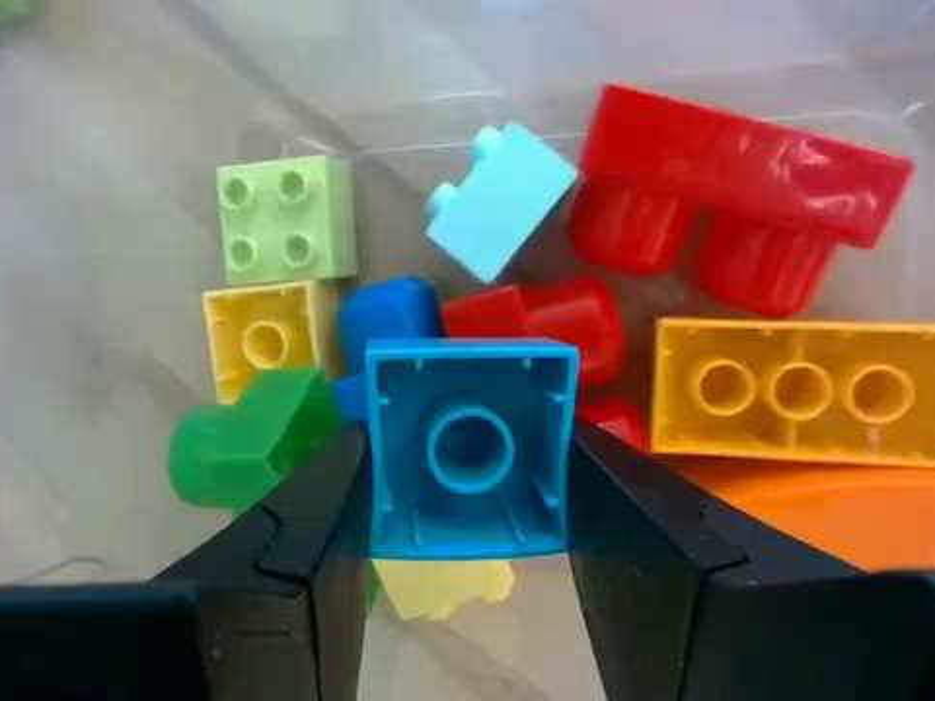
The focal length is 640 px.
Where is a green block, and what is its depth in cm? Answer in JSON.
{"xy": [287, 203], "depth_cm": 16.5}
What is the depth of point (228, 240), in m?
0.171
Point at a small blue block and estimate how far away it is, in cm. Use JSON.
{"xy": [390, 310], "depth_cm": 15.6}
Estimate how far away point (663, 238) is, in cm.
14.2
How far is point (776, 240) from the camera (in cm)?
13.4
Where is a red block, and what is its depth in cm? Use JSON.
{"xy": [797, 191], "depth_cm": 12.9}
